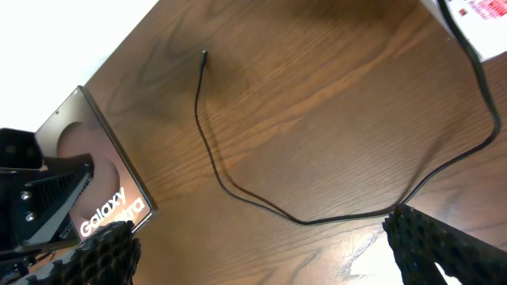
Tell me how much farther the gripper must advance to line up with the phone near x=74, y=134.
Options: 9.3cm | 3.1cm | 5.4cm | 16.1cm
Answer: 16.1cm
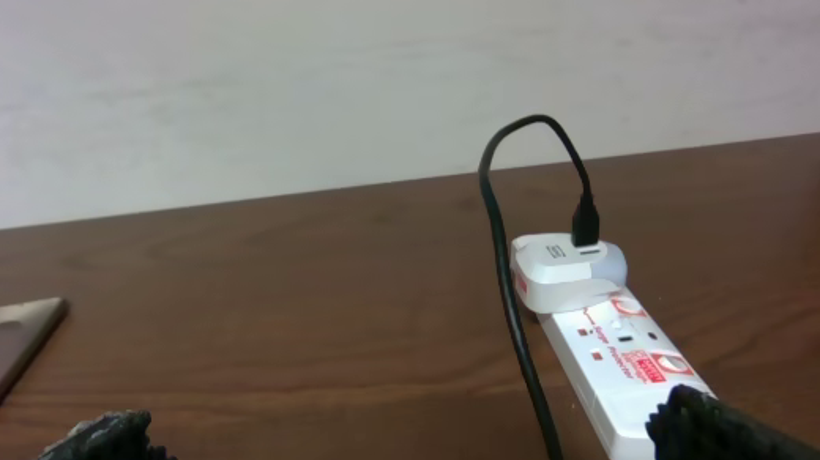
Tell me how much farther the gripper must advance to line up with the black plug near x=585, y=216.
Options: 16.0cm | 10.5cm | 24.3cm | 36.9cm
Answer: 24.3cm
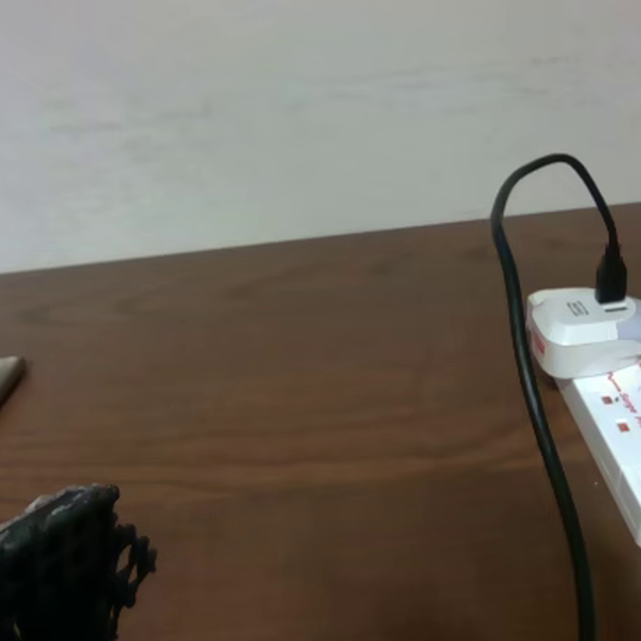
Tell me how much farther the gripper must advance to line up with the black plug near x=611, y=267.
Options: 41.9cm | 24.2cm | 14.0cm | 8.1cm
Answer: 24.2cm
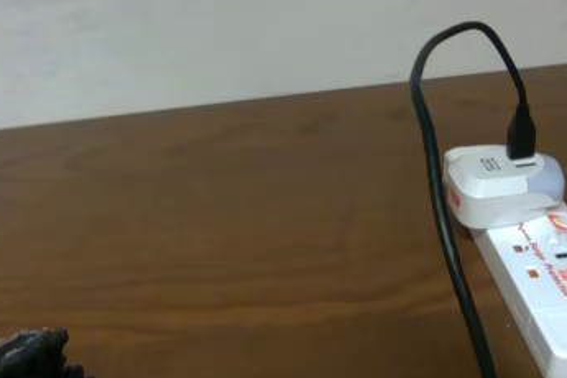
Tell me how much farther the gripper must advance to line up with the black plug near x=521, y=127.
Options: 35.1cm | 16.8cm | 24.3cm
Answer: 24.3cm
